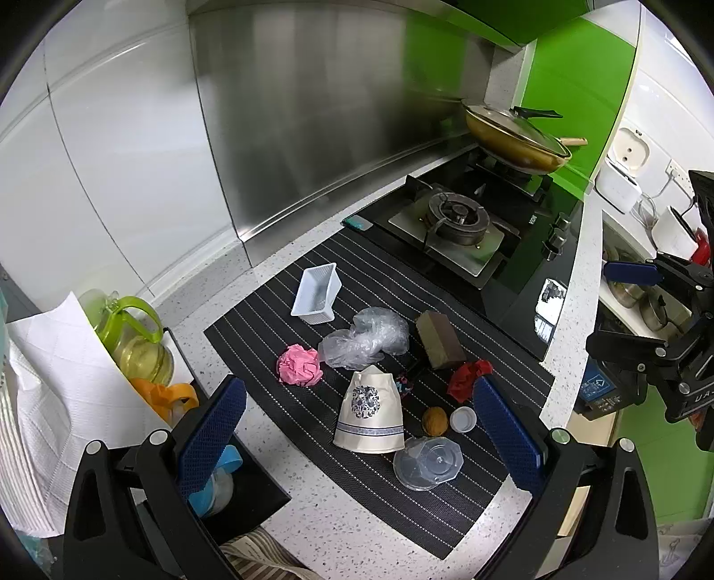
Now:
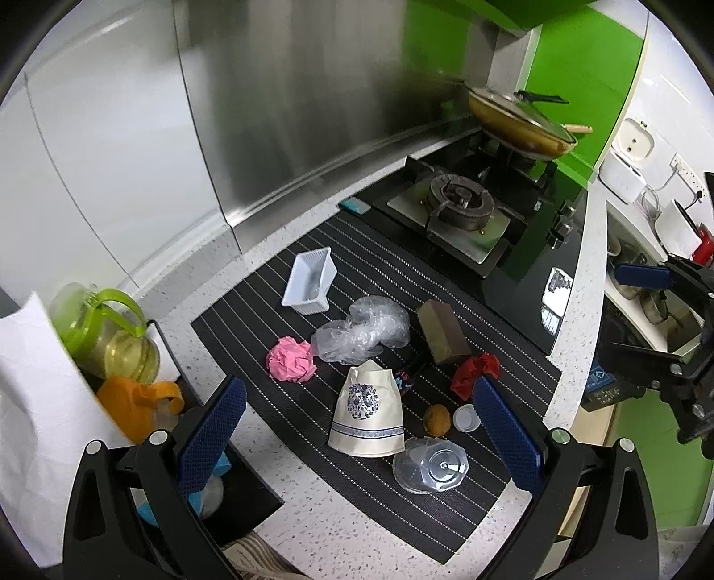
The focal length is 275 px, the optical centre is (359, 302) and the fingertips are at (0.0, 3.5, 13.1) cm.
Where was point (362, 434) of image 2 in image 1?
[364, 432]
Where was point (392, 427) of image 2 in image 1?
[392, 426]
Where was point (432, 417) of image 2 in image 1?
[429, 419]
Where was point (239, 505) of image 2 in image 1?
[247, 502]
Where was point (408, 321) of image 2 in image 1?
[407, 330]
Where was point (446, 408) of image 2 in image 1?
[443, 411]
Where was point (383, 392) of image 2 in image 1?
[384, 393]
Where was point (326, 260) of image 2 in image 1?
[332, 275]
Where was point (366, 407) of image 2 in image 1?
[369, 407]
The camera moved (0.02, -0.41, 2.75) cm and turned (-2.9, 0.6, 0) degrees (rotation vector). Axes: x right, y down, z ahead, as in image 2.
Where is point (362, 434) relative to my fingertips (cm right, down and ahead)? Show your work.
Same point in image 1: (364, 432)
Lens distortion: small
With the camera's turn undone = (364, 432) rotated by (2.9, -0.6, 0) degrees = (361, 415)
Disparity in y = 415 - 434 = -19 px
Pixels from centre = 415 - 302 = 113 px
Depth = (focal length * move down - pixels from centre * move ahead) / disparity = (275 * (-0.41) - 113 * 2.75) / (-19) = (-112.75 - 310.75) / (-19) = -423.5 / (-19) = 22.3 cm
Right of the camera: about 0.2 cm
Down from the camera: about 11.7 cm
From the fingertips = (right, down, depth) - fingertips = (0.2, 11.7, 22.3) - (0.0, 3.5, 13.1) = (0.2, 8.2, 9.2) cm
Between the fingers? no
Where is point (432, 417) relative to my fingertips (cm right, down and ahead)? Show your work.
Same point in image 1: (429, 419)
Lens distortion: small
With the camera's turn undone = (429, 419) rotated by (2.9, -0.6, 0) degrees = (425, 403)
Disparity in y = 403 - 417 = -14 px
Pixels from centre = 403 - 302 = 101 px
Depth = (focal length * move down - pixels from centre * move ahead) / disparity = (275 * (-0.41) - 101 * 2.75) / (-14) = (-112.75 - 277.75) / (-14) = -390.5 / (-14) = 27.9 cm
Right of the camera: about 8.0 cm
Down from the camera: about 12.8 cm
From the fingertips = (right, down, depth) - fingertips = (8.0, 12.8, 27.9) - (0.0, 3.5, 13.1) = (8.0, 9.3, 14.8) cm
Between the fingers? no
